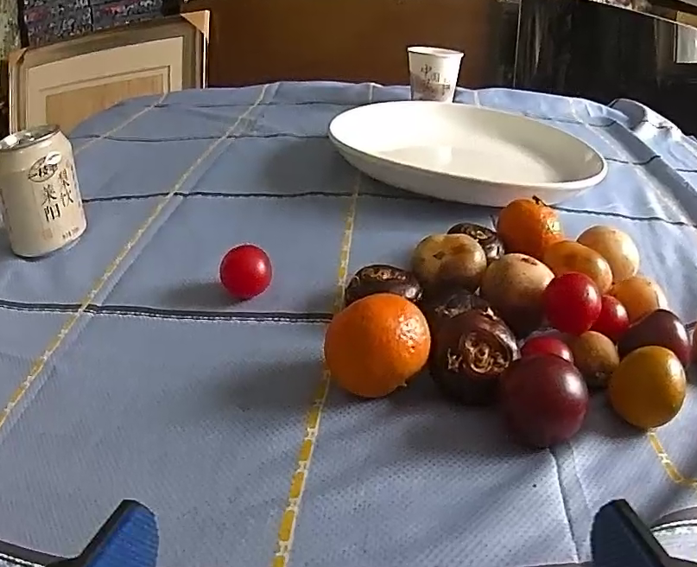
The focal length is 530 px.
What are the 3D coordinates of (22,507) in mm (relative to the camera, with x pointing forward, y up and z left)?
(174, -86, 136)

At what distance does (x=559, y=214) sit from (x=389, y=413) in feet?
0.89

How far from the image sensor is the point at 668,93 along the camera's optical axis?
4.306 feet

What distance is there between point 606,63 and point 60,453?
5.111ft

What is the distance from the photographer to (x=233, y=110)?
68.3cm

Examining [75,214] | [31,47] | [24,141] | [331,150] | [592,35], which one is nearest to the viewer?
[24,141]

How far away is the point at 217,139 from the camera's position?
1.865ft

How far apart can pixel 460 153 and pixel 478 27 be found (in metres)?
1.06

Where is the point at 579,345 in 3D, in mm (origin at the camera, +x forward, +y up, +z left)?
(240, -28, -112)

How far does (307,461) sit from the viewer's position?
201 mm

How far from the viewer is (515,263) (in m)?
0.28

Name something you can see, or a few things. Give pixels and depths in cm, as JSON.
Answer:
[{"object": "worktop", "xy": [121, 411], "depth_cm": 22.5}, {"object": "dark brown fruit", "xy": [473, 353], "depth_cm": 22.8}]

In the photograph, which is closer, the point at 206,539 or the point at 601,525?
the point at 601,525

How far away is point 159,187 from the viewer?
45.4 centimetres

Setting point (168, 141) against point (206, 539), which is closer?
point (206, 539)

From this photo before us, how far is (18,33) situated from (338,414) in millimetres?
1839

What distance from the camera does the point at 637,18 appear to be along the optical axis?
4.014 feet

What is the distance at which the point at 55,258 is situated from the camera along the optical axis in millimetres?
354
